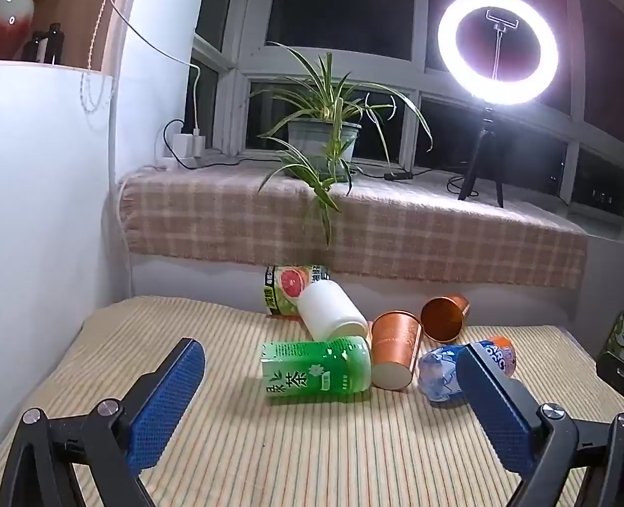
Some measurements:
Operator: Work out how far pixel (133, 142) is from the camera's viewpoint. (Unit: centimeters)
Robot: 49.2 centimeters
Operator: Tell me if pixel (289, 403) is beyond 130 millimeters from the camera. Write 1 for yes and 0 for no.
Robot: 1
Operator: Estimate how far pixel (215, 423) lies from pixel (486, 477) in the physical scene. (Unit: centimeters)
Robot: 27.3 centimeters
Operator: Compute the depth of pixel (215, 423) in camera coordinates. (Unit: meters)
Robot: 0.265 meters
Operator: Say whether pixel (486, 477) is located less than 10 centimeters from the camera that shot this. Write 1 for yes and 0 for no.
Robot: 0
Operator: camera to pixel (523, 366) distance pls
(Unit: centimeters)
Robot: 36.3 centimeters
